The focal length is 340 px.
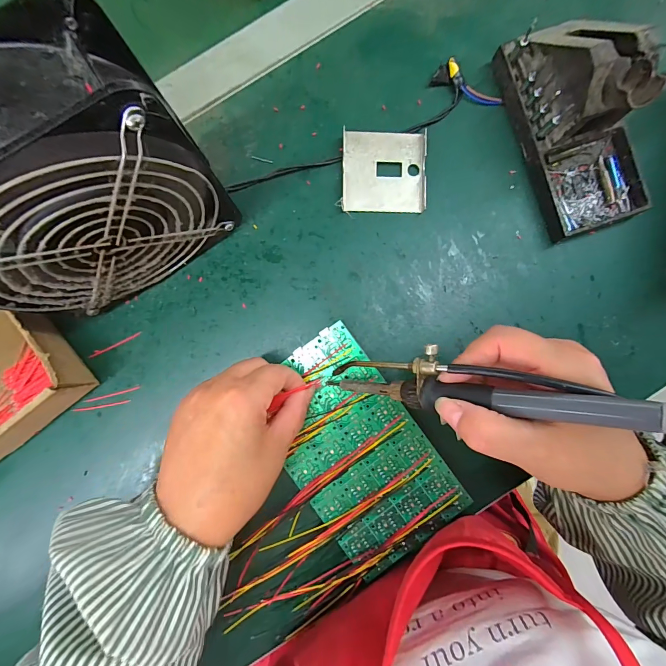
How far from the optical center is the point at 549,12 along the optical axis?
0.969 feet

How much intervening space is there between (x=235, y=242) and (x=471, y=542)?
277 mm

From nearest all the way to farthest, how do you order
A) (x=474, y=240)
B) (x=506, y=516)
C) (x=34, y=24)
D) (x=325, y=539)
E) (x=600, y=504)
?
1. (x=34, y=24)
2. (x=600, y=504)
3. (x=325, y=539)
4. (x=474, y=240)
5. (x=506, y=516)

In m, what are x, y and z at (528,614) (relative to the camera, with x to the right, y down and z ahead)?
(0.116, 0.167, 0.192)

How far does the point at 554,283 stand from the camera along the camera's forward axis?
0.923 feet

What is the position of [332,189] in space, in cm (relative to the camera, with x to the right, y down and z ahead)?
(0.0, -11.9, 28.7)

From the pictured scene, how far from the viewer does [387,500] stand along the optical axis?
260 millimetres

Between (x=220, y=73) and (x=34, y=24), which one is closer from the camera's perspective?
(x=34, y=24)

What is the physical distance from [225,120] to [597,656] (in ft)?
1.420

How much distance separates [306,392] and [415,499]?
0.122 m

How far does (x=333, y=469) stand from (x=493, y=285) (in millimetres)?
199

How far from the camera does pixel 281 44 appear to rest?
29.9 centimetres

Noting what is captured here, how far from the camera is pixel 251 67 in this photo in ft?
0.978

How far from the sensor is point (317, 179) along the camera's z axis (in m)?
0.289

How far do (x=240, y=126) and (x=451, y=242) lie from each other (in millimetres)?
202

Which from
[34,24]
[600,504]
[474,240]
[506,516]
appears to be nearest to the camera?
[34,24]

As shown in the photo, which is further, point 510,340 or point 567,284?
point 567,284

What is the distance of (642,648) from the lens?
0.180m

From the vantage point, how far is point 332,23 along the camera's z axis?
29.9cm

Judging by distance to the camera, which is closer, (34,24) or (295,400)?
(34,24)

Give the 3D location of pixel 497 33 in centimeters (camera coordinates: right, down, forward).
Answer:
(14.2, -25.7, 29.6)

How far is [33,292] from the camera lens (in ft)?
0.684

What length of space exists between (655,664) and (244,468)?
0.247 meters
